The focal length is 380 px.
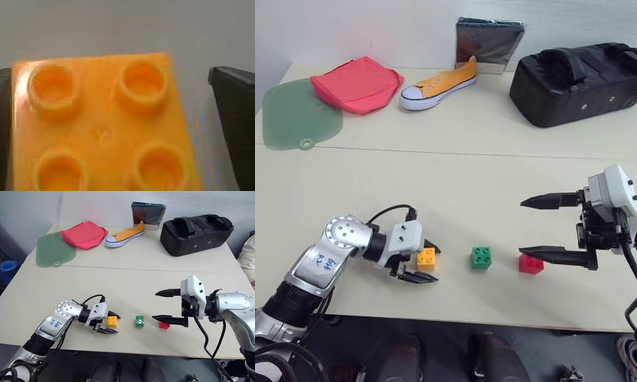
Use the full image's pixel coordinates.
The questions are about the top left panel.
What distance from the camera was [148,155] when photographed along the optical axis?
77 millimetres

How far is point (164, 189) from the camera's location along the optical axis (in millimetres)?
77

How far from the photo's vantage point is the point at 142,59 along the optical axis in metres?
0.084

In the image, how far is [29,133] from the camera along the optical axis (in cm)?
7.6

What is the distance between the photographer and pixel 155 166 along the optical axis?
0.078 meters

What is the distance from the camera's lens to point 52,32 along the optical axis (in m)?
0.115

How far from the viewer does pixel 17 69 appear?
0.267 ft

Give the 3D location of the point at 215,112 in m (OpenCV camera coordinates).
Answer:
(0.024, 0.005, 0.111)

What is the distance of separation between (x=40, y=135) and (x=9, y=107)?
0.71 inches

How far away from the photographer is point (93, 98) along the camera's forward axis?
0.081 meters

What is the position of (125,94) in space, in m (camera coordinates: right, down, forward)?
(-0.001, 0.000, 0.079)

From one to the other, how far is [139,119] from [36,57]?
0.147 feet

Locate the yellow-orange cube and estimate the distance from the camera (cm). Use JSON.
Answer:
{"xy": [102, 147], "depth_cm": 7.7}
